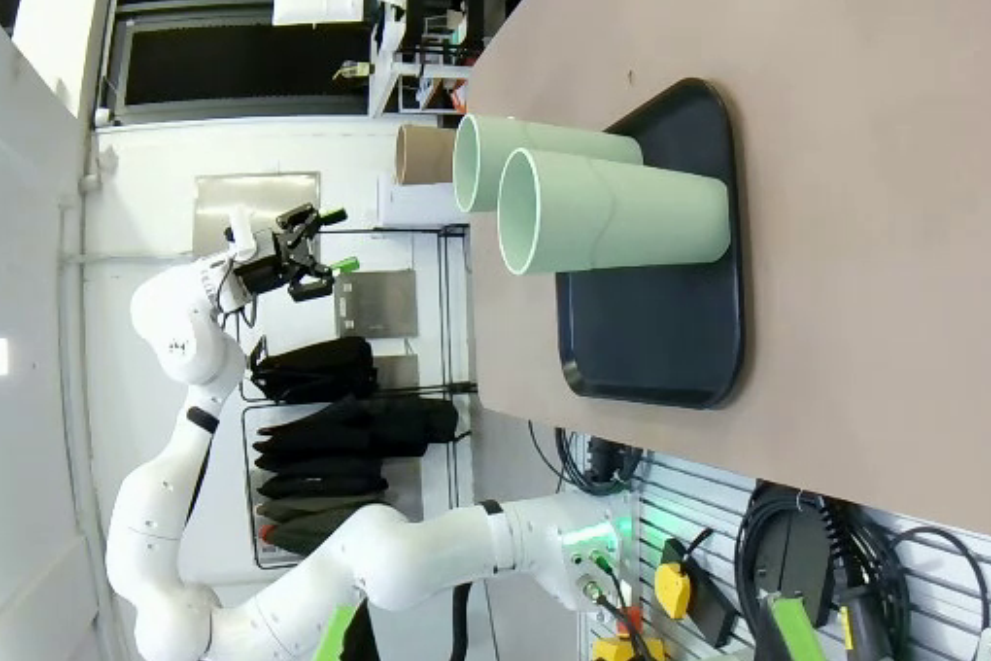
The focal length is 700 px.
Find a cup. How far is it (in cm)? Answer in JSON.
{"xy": [574, 214], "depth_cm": 43.9}
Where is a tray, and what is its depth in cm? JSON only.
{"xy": [648, 333], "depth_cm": 63.4}
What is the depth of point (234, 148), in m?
3.694
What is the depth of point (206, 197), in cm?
364.8
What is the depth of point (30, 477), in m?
2.768
